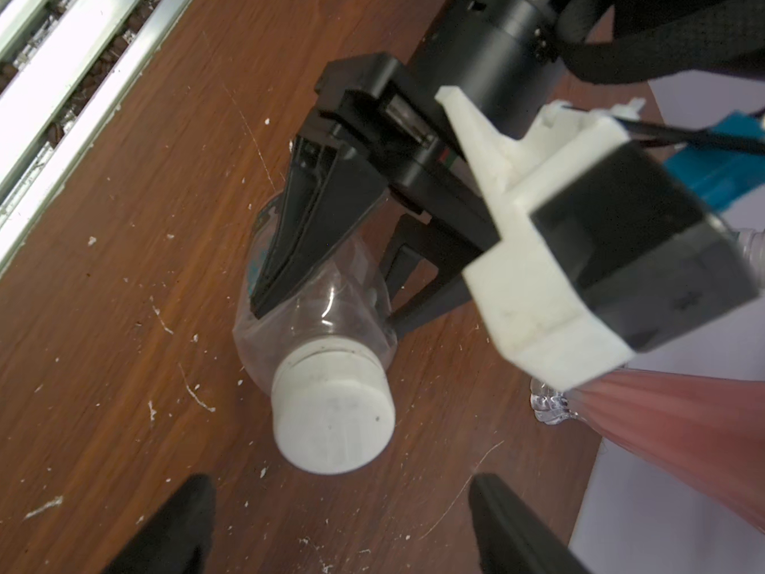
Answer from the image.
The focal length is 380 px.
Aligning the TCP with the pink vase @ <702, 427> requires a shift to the right.
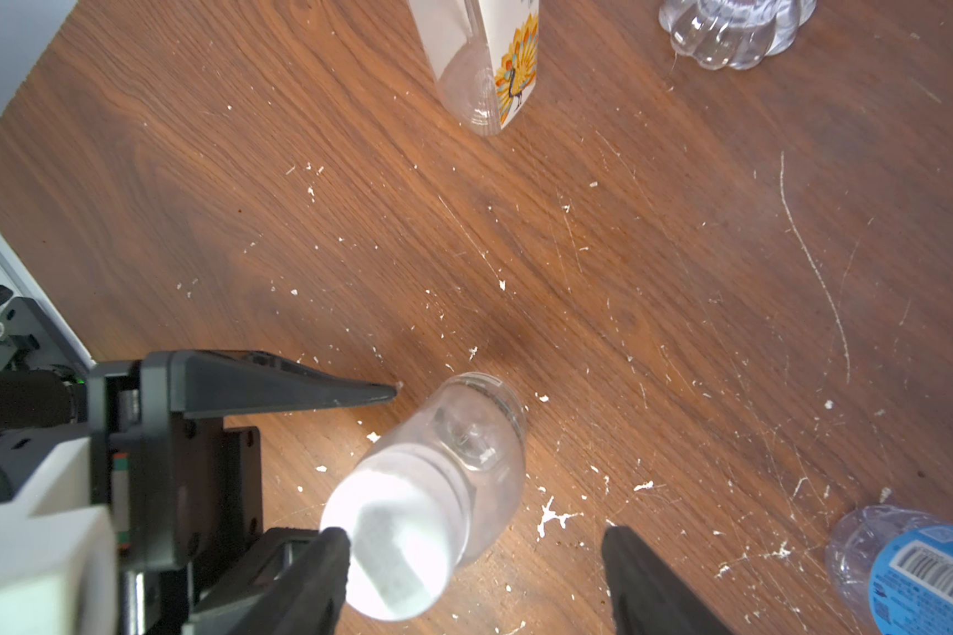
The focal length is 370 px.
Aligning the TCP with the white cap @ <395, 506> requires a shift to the left.
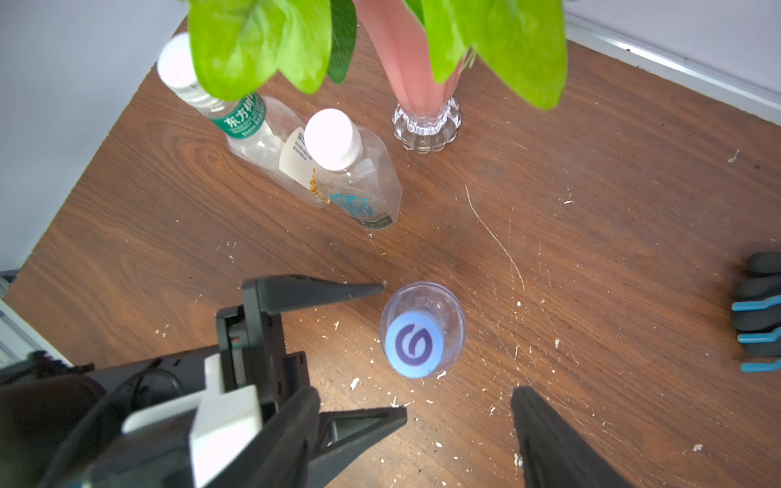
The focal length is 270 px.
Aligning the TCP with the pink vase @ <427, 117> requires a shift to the right.
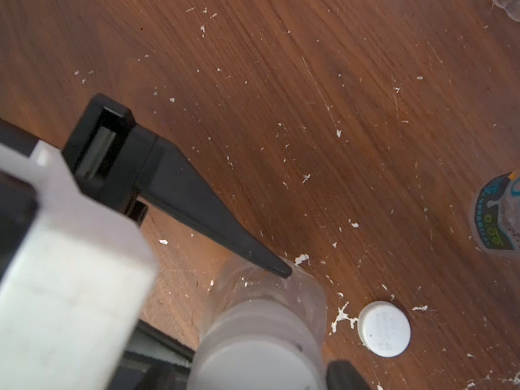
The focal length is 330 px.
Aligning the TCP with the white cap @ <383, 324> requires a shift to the right.
